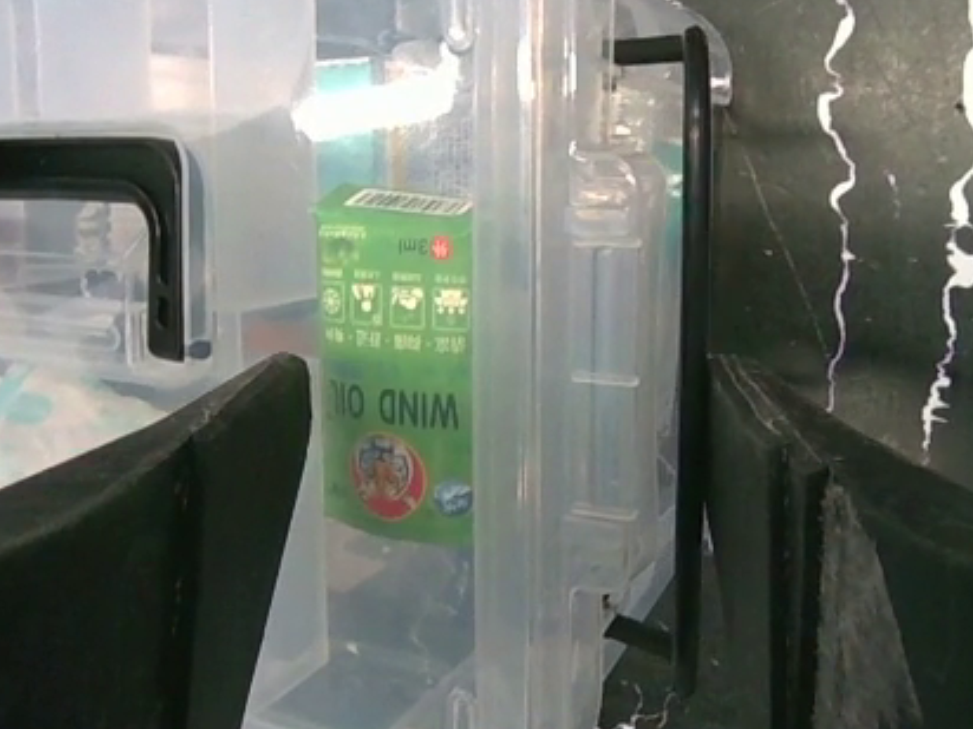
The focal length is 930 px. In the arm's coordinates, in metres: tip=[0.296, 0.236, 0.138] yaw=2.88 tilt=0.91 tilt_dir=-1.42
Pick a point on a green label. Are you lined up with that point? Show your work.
Green label: at (393, 248)
Where the gripper would land if lowered vertically: (503, 372)
Offset right in the image ≈ -0.018 m
Offset up in the image ≈ 0.020 m
Image right, in the arm's axes = (cos(yaw), sin(yaw)) = (cos(2.88), sin(2.88)) = (-0.966, 0.259)
Image up, in the arm's axes = (-sin(yaw), cos(yaw)) = (-0.259, -0.966)
Move = offset right × image right + offset up × image up = -0.018 × (-0.966, 0.259) + 0.020 × (-0.259, -0.966) = (0.012, -0.024) m
New position = tip + move = (0.296, 0.236) + (0.012, -0.024) = (0.308, 0.212) m
Distance to move = √(0.012² + (-0.024)²) = 0.027 m
Lined up (within 0.02 m)? 0.027 ≥ 0.02, so no
